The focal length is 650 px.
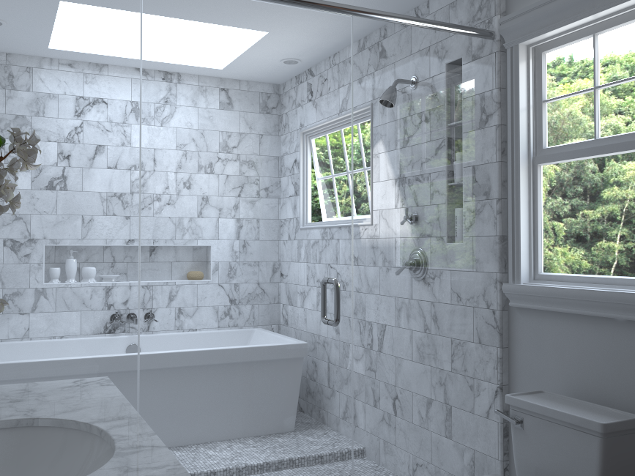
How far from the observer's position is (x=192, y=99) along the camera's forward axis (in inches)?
279

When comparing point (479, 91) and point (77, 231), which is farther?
point (479, 91)

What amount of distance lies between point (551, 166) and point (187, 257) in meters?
10.6

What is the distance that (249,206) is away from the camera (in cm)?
680

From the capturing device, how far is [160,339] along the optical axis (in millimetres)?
5872

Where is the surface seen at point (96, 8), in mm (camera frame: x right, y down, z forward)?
(-2413, -2505, 6987)

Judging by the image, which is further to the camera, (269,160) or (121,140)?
(269,160)

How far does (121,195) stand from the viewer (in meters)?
6.38

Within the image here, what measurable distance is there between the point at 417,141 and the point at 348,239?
119cm

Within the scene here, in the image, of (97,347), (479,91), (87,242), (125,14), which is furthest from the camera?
(125,14)

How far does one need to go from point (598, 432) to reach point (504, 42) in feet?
5.46

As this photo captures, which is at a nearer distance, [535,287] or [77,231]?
[535,287]

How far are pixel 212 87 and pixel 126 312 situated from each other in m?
2.78

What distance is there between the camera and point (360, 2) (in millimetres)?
3343

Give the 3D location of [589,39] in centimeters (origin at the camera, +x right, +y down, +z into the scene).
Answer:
(612, -447, 1475)

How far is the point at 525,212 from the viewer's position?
2.77m

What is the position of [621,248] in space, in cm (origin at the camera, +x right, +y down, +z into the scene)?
(623, 22, 1350)

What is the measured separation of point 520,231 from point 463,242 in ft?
10.0

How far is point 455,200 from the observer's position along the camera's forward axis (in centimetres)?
606

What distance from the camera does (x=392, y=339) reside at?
552cm

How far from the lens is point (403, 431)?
5.26 metres

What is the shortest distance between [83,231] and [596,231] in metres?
11.2

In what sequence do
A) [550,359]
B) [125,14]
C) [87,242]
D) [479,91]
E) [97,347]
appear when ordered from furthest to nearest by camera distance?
[125,14] → [479,91] → [87,242] → [97,347] → [550,359]
